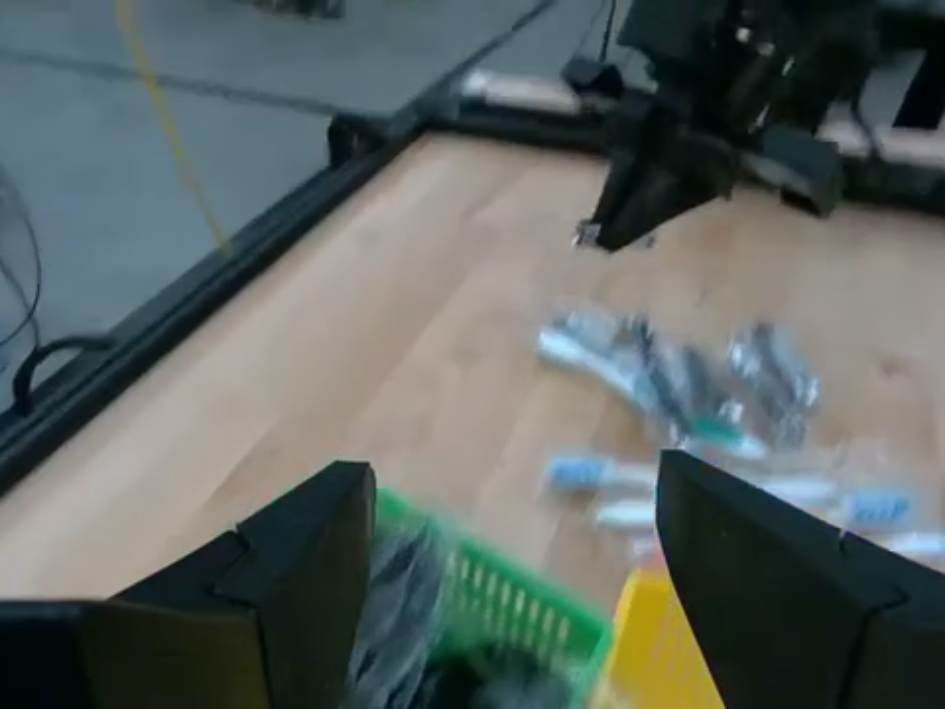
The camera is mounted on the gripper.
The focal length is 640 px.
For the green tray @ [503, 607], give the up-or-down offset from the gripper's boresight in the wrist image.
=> Shift 13.7 cm down to line up.
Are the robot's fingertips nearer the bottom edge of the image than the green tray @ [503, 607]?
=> No.
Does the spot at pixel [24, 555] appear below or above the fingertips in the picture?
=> In the picture, the spot at pixel [24, 555] is below the fingertips.
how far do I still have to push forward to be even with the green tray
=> Approx. 12.4 cm.
